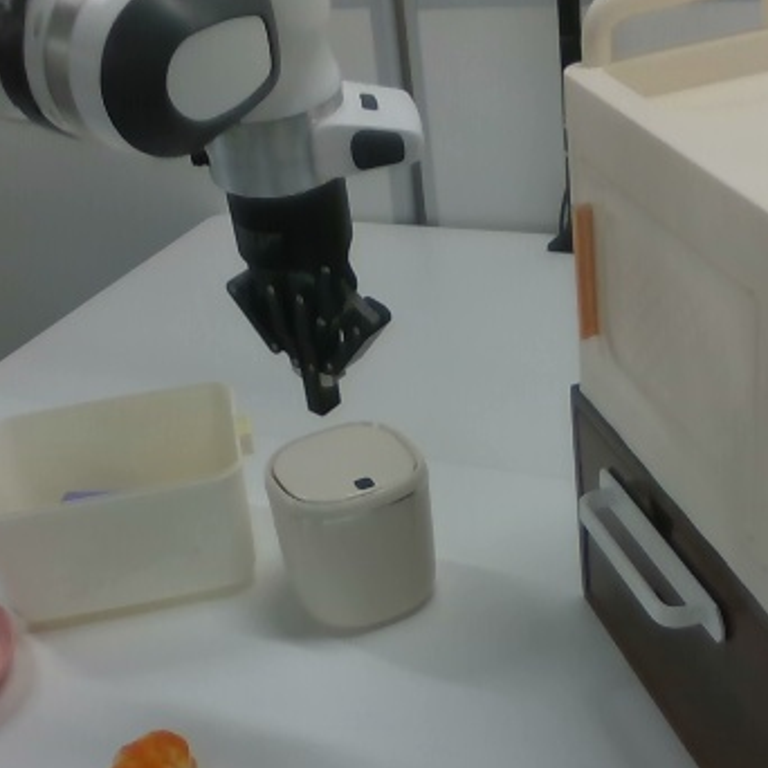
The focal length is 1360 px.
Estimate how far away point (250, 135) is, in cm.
78.0
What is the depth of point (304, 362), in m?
0.92
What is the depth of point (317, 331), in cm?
90.2
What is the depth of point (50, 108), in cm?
72.3
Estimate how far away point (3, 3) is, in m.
0.72
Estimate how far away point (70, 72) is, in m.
0.69
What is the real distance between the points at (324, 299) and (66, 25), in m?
0.24
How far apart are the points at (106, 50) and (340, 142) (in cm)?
16.5
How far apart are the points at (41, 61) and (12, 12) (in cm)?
3.5
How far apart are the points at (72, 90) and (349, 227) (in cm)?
21.4
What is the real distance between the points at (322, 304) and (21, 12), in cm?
25.4
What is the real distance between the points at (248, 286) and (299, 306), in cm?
6.4
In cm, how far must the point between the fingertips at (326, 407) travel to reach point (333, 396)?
2.1
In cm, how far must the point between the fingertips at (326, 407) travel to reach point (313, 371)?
4.2
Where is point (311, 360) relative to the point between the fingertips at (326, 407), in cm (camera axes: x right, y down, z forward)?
-0.9, -2.8, -4.2
